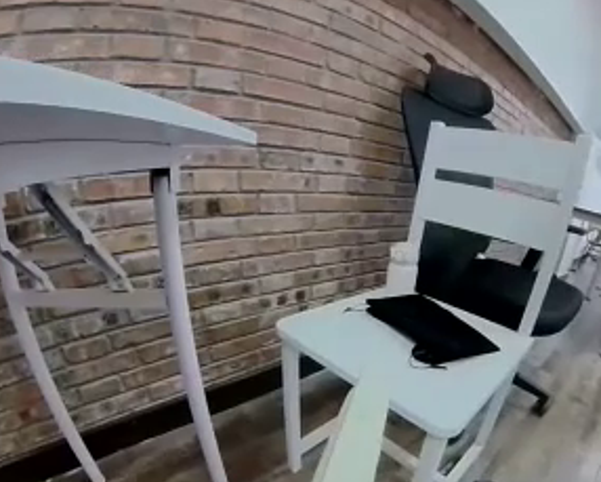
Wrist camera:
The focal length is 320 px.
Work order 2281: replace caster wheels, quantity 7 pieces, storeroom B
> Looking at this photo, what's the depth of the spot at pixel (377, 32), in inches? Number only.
36.8
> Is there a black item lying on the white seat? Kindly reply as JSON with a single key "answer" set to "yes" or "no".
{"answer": "yes"}
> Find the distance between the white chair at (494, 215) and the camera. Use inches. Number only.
23.4
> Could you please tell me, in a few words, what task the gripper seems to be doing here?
Reaching toward items on a seat
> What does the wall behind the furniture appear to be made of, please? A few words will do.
Brick
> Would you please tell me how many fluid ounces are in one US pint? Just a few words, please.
16 US fluid ounces
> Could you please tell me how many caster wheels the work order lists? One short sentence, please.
The work order lists 7 pieces.
